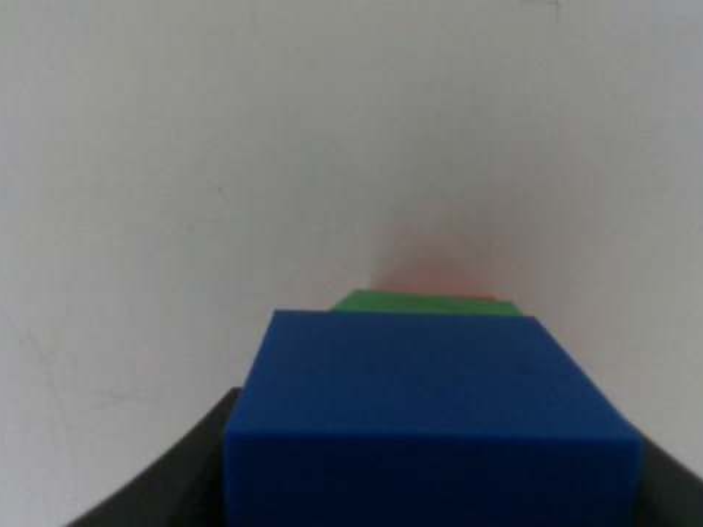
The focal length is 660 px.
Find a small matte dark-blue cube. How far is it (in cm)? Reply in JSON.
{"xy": [421, 419], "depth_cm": 9.0}
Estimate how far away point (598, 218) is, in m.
0.249
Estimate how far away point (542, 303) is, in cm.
25.1
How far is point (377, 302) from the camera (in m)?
0.247
